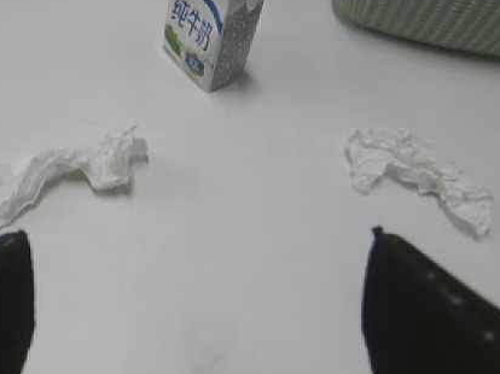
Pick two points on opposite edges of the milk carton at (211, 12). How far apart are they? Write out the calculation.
True size ≈ 7.0 cm
Edges: (169, 4), (257, 21)
Size in the image = √((257 - 169)² + (21 - 4)²) = 90 px
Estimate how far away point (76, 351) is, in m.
0.329
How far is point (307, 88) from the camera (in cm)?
47.5
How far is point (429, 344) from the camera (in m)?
0.091
